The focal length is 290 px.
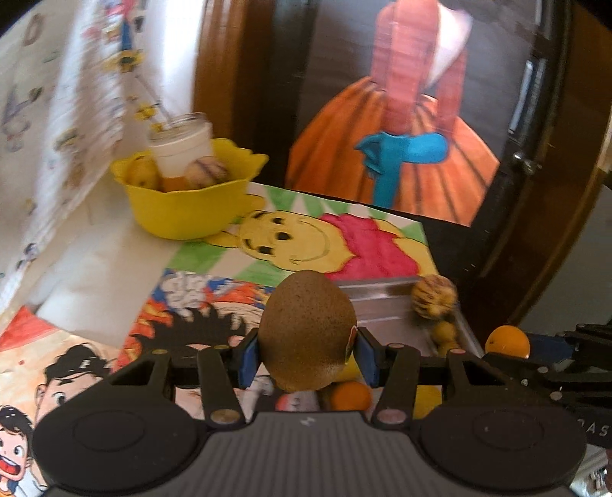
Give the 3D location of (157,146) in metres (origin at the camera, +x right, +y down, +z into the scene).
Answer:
(-0.182, -0.142, 0.286)

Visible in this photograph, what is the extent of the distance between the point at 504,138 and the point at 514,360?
78.5 centimetres

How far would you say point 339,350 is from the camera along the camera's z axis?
0.423 feet

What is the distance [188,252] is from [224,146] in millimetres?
200

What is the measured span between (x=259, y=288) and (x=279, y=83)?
1.721ft

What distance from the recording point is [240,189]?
33.1cm

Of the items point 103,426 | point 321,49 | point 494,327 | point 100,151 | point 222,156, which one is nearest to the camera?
point 103,426

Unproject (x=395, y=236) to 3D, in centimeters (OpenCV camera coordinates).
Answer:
(15.3, -5.0, 47.8)

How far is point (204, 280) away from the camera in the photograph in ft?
1.041

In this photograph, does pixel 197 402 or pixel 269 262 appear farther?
pixel 269 262

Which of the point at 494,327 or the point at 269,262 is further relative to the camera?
the point at 494,327

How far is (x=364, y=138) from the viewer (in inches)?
25.97

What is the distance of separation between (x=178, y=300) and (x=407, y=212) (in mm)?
694

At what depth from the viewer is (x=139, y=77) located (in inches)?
11.62

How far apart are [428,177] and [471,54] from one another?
0.388 meters

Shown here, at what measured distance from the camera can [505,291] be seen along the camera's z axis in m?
0.748

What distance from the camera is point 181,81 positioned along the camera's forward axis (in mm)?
383

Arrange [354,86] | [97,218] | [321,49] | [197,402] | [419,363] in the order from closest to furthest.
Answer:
[419,363] < [197,402] < [97,218] < [321,49] < [354,86]

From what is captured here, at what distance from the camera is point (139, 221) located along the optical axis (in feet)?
1.120

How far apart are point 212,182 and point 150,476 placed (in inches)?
11.85

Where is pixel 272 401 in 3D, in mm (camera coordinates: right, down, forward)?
(-30, 118, 223)

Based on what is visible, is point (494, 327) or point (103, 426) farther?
point (494, 327)

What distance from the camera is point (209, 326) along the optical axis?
0.273 metres
